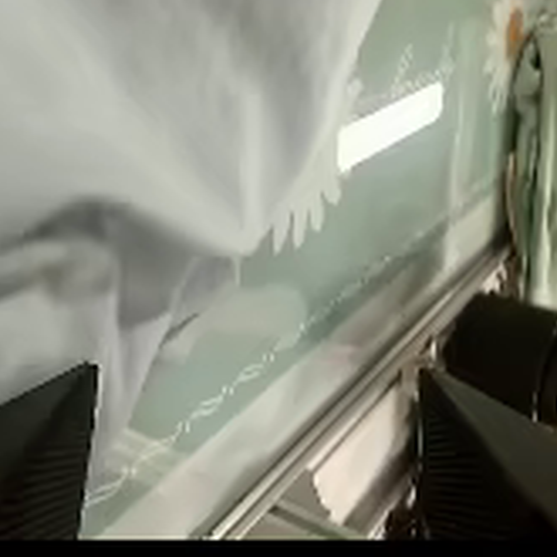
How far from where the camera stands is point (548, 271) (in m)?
0.742

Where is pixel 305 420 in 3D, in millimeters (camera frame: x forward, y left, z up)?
(469, -16, -82)

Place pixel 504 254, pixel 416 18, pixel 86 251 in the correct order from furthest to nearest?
1. pixel 504 254
2. pixel 416 18
3. pixel 86 251

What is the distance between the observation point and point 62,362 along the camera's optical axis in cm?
28.6

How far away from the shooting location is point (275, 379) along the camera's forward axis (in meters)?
0.427

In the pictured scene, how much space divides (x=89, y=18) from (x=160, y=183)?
0.230 ft

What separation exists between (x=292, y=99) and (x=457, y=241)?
11.81 inches

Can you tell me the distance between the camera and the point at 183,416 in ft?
1.180

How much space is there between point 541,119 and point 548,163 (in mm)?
39

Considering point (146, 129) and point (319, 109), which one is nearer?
point (146, 129)

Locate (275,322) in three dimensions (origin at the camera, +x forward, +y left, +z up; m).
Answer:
(0.413, 0.002, -0.022)

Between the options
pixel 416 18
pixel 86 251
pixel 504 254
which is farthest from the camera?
pixel 504 254

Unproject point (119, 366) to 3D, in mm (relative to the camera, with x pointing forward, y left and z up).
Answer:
(311, 61, -34)

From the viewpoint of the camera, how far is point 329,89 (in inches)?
15.79

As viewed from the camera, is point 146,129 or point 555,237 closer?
point 146,129

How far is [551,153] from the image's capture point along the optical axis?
2.193ft

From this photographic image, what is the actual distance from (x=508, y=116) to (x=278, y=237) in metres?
0.346

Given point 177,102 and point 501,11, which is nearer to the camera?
point 177,102

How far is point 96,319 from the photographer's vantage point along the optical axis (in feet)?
0.972

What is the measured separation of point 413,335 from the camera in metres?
0.582

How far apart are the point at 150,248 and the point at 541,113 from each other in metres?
0.446

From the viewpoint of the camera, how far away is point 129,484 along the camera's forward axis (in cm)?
33.8

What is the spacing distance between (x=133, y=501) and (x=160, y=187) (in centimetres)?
13.4
